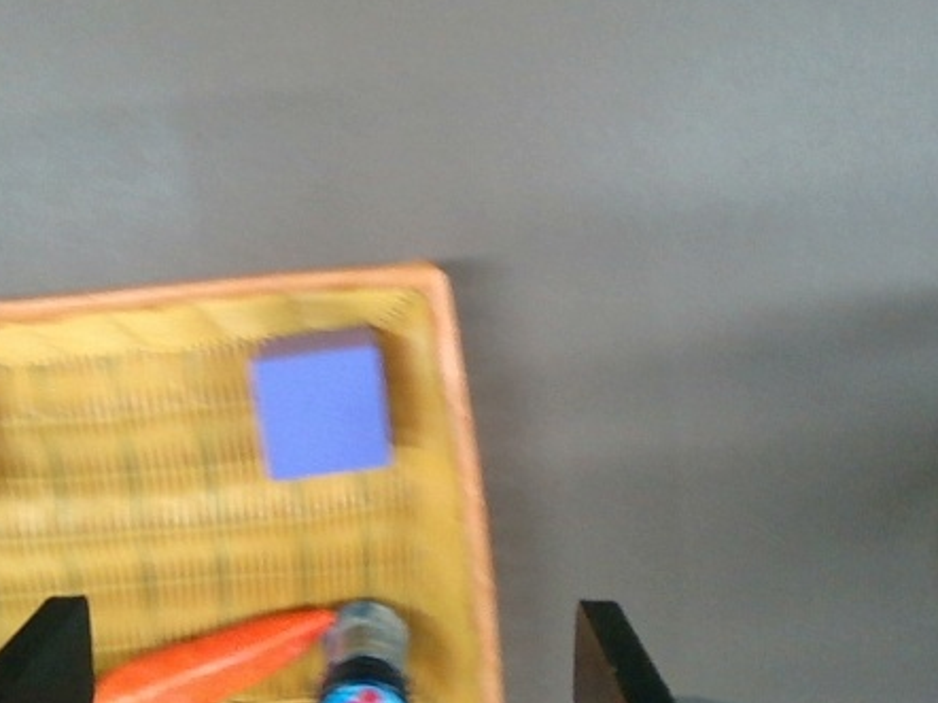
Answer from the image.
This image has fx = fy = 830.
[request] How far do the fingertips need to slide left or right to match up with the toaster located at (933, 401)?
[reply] I can't answer that: there isn't a toaster in the photo.
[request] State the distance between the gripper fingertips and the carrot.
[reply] About 32.5cm from the carrot.
